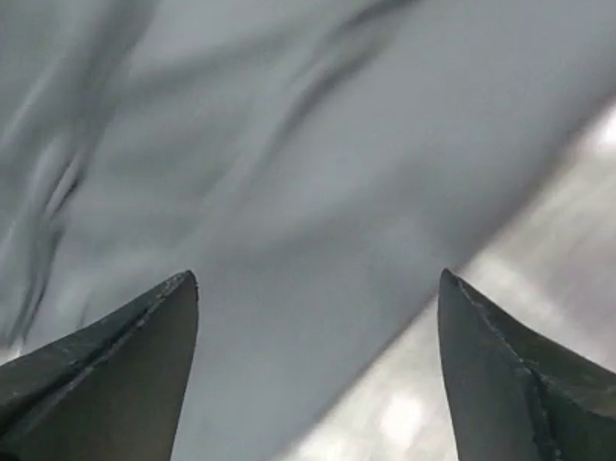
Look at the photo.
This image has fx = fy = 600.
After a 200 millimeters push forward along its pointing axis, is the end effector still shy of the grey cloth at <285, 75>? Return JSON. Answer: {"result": false}
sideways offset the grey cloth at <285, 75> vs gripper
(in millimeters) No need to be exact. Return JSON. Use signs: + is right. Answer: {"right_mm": -14}
